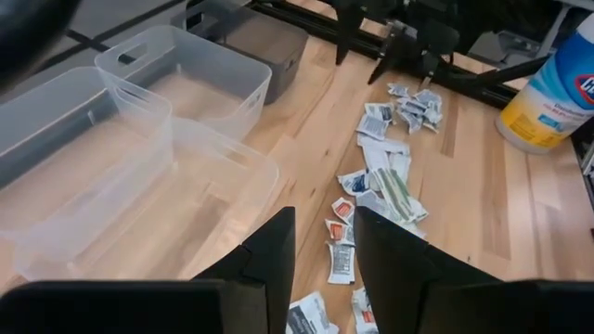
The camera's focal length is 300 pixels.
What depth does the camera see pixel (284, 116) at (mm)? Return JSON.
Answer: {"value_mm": 489}
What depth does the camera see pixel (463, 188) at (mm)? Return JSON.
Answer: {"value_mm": 456}
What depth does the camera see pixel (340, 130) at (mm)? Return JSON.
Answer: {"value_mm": 491}
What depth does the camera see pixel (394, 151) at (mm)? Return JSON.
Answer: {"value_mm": 477}
